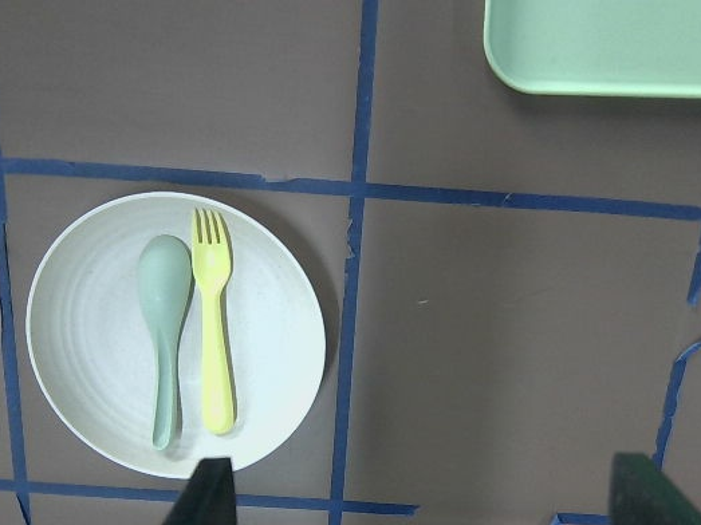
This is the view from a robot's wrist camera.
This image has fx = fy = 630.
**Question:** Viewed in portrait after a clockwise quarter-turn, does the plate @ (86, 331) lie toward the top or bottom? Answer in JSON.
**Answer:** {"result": "top"}

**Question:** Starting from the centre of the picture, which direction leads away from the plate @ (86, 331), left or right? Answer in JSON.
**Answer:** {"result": "right"}

